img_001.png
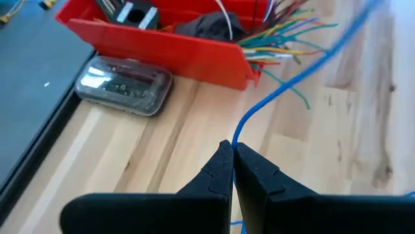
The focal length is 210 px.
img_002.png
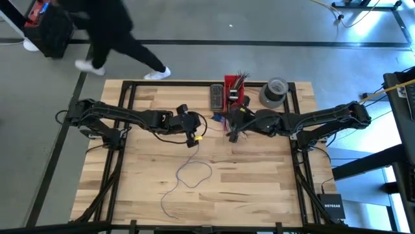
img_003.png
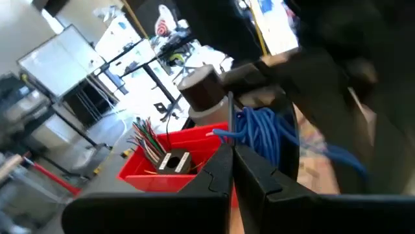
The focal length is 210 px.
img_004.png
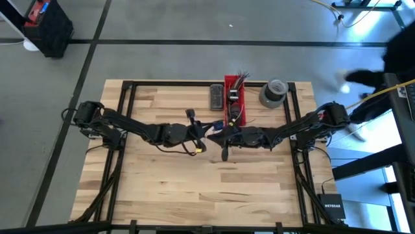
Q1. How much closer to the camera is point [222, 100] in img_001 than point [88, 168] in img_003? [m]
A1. 2.47 m

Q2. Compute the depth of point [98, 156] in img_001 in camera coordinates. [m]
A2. approximately 0.30 m

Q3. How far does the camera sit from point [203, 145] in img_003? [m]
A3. approximately 0.38 m

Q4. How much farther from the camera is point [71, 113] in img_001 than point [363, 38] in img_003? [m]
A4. 0.24 m

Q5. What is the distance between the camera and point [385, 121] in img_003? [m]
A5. approximately 0.09 m

